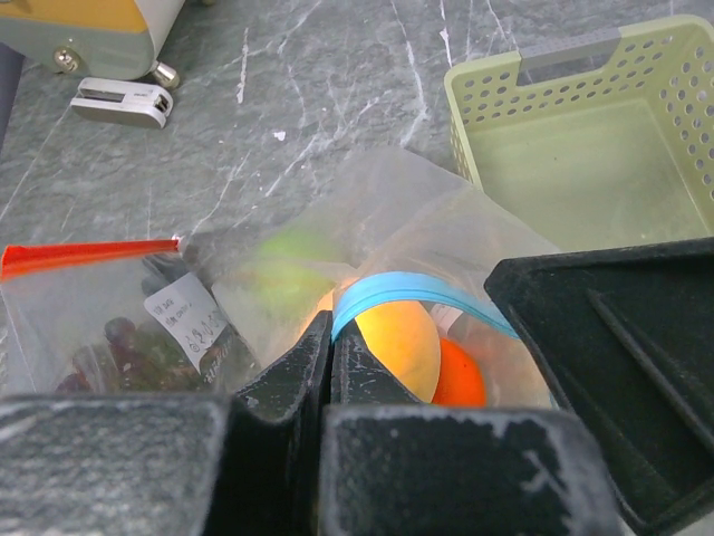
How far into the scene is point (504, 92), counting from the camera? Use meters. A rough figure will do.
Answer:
Maybe 0.37 meters.
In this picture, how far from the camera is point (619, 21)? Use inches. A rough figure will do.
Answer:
Depth: 17 inches.
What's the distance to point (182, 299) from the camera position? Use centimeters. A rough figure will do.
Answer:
Close to 32 centimeters.
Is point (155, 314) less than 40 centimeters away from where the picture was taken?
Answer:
yep
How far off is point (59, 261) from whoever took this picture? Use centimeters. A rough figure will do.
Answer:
Roughly 20 centimeters.
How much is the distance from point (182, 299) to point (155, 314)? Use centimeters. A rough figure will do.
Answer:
It's about 5 centimeters.
